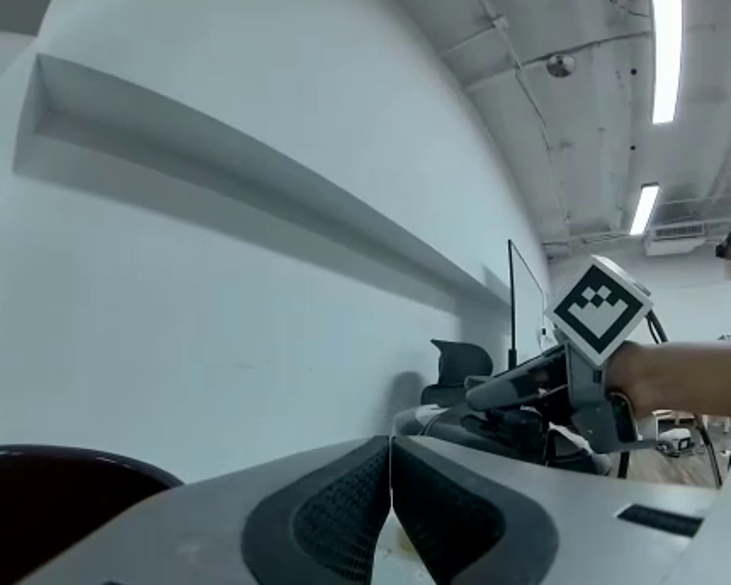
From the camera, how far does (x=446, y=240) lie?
977 mm

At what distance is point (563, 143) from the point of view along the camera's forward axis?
2.084m

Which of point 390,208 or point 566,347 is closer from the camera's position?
point 566,347

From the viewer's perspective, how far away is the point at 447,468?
0.071 meters

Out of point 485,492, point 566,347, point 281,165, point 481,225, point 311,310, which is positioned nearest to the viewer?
point 485,492

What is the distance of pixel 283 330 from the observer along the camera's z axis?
2.027 ft

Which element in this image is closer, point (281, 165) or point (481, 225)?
point (281, 165)

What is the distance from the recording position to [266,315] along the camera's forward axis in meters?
0.591

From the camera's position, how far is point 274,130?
476mm

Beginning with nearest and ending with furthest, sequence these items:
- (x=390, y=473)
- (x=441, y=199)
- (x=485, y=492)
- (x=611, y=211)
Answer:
(x=485, y=492), (x=390, y=473), (x=441, y=199), (x=611, y=211)

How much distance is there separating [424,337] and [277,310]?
0.663m

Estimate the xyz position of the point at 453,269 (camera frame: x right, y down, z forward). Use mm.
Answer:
(379, -103, 1076)

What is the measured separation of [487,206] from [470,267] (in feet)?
2.065

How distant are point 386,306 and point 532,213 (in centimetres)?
330.9

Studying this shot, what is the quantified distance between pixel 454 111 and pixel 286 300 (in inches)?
59.38

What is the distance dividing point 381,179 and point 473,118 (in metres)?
1.555

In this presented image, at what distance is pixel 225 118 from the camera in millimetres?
401

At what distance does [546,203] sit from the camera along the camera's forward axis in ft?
9.264

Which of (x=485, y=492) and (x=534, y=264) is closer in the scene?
(x=485, y=492)

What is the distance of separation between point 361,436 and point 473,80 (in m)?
2.365

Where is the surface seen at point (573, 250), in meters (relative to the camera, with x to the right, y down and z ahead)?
(3.730, -0.818, 3.809)

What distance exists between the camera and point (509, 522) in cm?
4.0

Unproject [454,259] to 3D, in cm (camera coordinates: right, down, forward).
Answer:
(36.3, -13.9, 101.0)
